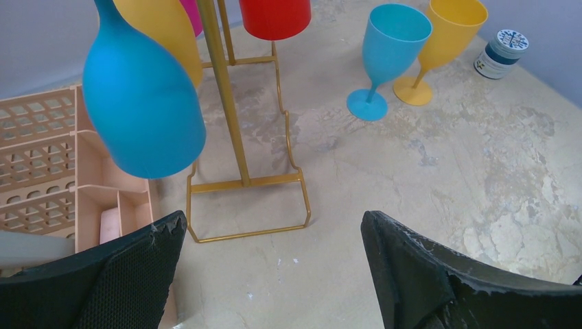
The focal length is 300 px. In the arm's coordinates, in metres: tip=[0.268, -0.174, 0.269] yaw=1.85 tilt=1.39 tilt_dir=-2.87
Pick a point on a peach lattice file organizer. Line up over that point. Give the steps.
Peach lattice file organizer: at (61, 145)
Going straight down, the gripper lands at: (277, 297)
Offset right in the picture ≈ -0.281 m
Offset up in the picture ≈ 0.164 m
Picture right, in the arm's axes = (cos(yaw), sin(yaw)) = (cos(1.85), sin(1.85)) = (-0.276, 0.961)
Picture up, in the arm's axes = (-sin(yaw), cos(yaw)) = (-0.961, -0.276)
Move = offset right × picture right + offset up × picture up = -0.281 × (-0.276, 0.961) + 0.164 × (-0.961, -0.276) = (-0.080, -0.315) m
Goal = tip + move = (0.268, -0.174) + (-0.080, -0.315) = (0.188, -0.489) m
Distance to move = √((-0.080)² + (-0.315)²) = 0.325 m
Lined up before the move (within 0.02 m)? 0.325 ≥ 0.02, so no
